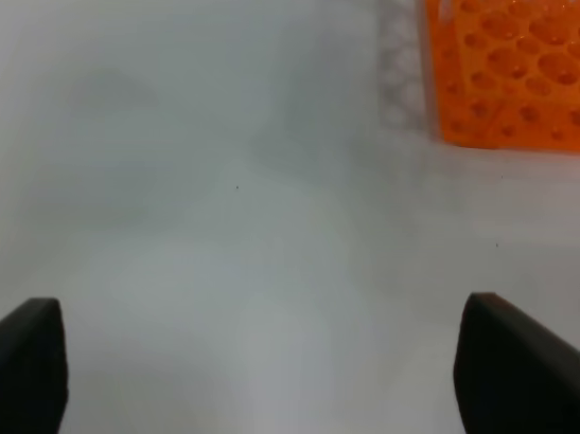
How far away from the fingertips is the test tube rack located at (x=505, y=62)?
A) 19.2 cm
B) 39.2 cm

B)

